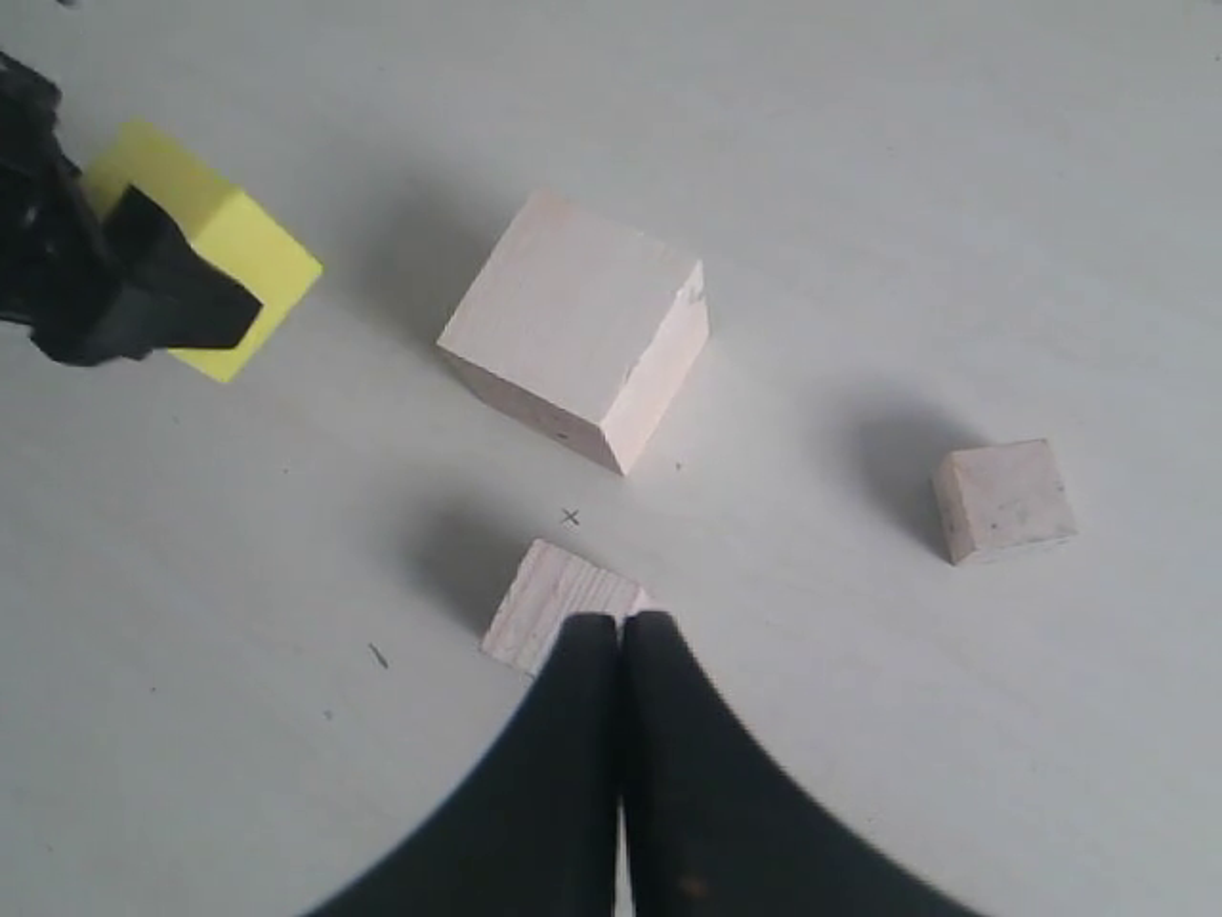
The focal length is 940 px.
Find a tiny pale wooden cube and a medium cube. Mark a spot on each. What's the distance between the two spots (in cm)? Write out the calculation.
Tiny pale wooden cube: pixel (1003, 501), depth ≈ 36.8 cm
Medium cube: pixel (558, 583), depth ≈ 37.4 cm
Offset across the image ≈ 17.7 cm
Depth offset = 37.4 - 36.8 = 0.6 cm
Straight-line distance = √(offset across the image² + depth offset²) = √(17.7² + 0.6²) = 17.7 cm
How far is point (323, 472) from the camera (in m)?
0.459
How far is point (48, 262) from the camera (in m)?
0.278
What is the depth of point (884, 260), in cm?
44.9
